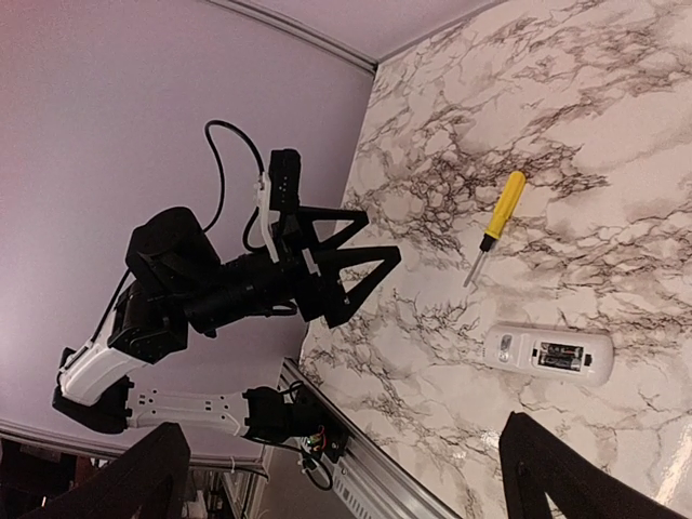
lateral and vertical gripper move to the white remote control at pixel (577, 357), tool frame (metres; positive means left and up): [-0.21, -0.11]
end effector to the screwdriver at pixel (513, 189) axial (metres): 0.31
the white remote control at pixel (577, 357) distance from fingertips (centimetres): 27
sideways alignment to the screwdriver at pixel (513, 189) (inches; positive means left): -8
